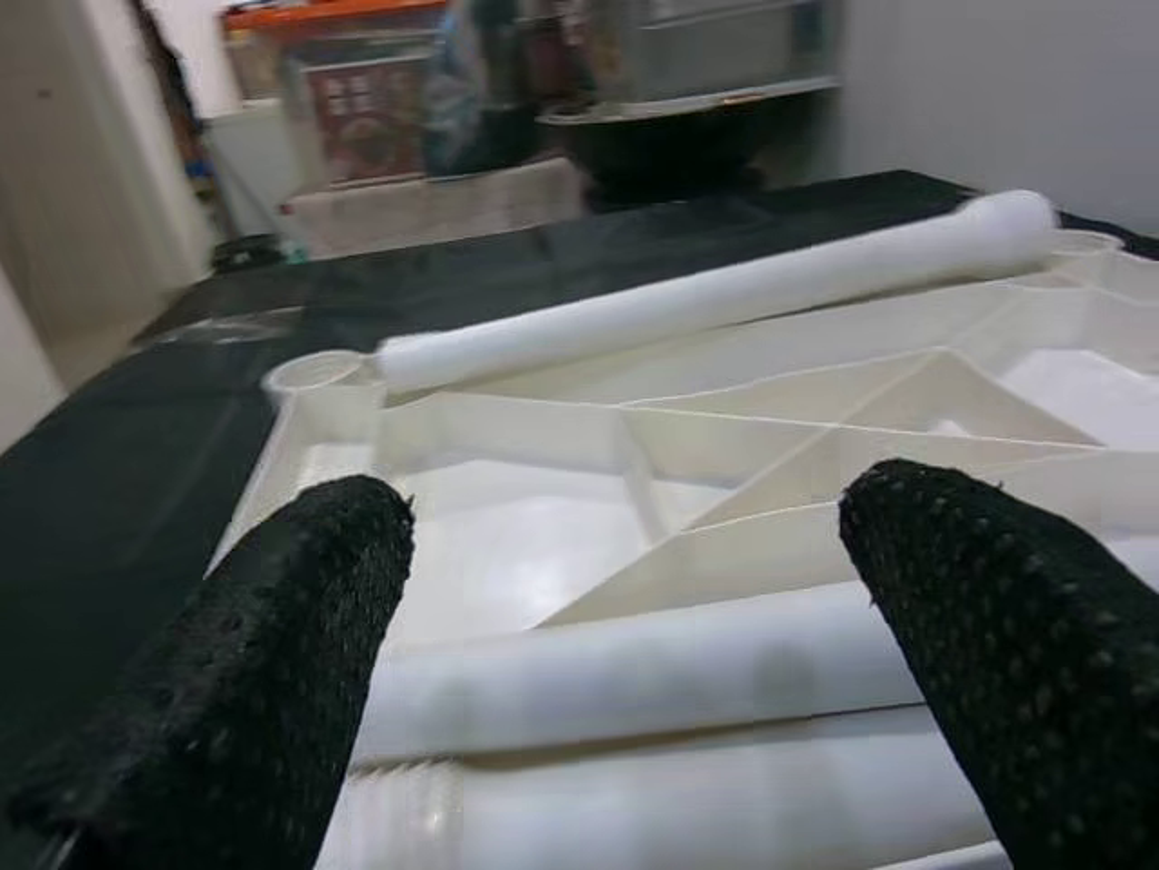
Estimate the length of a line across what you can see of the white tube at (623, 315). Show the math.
Real span ≈ 38.1 cm
Edge pixels: (382, 367), (1055, 223)
Span in pixels = √((1055 - 382)² + (367 - 223)²) = 688 px
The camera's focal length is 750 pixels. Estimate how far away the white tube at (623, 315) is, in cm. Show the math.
Distance from the camera = focal length × real span / span in pixels = 750 × 38.1 / 688 = 41.5 cm
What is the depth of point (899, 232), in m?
0.416
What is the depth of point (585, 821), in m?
0.147
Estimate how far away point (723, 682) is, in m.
0.158
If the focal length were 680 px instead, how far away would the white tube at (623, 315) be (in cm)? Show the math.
Distance from the camera = focal length × real span / span in pixels = 680 × 38.1 / 688 = 37.7 cm
